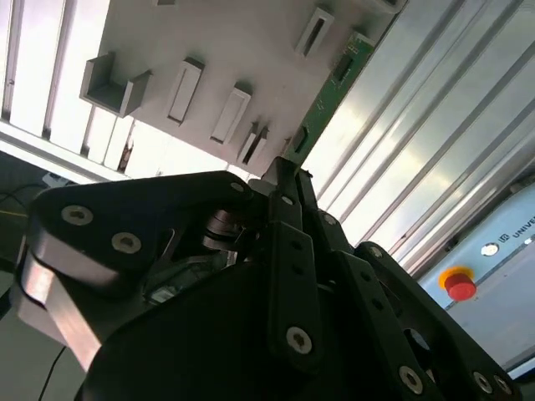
Question: need width of the red button at (461,288)
Answer: 2.7 cm.

